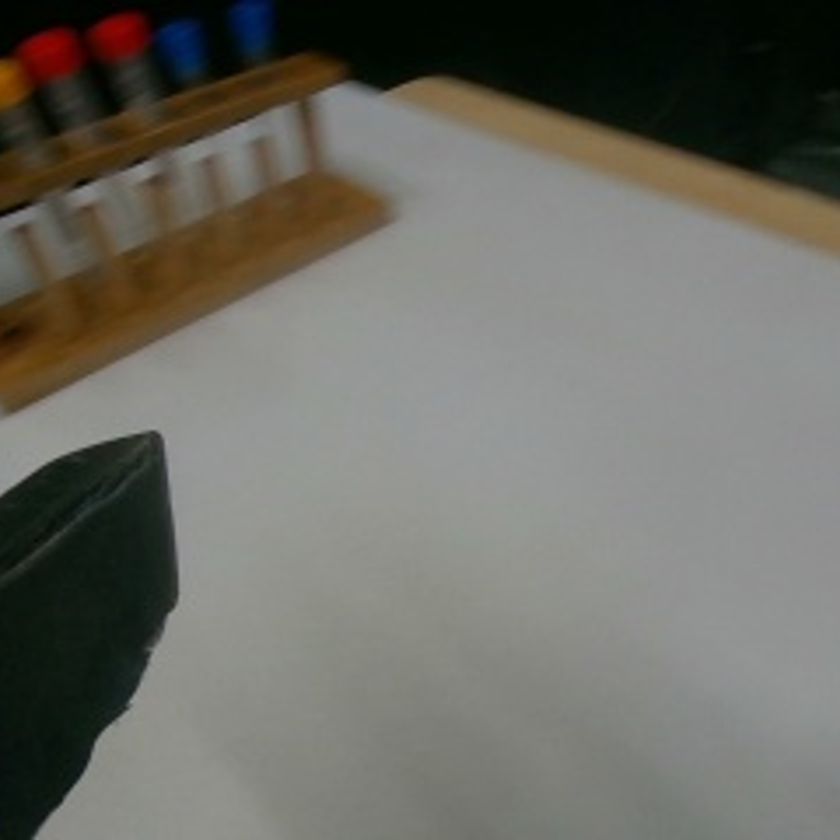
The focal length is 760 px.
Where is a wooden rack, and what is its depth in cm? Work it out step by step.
Location: (36, 341)
Endpoints: (95, 127), (168, 332)
Span in the image = √((168 − 95)² + (332 − 127)²) = 218 px
Real span ≈ 10.1 cm
Depth = focal length × real span ÷ span in the image = 760 × 10.1 ÷ 218 = 35.2 cm
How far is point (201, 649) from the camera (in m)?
0.26
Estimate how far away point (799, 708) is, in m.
0.24
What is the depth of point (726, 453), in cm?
31.6
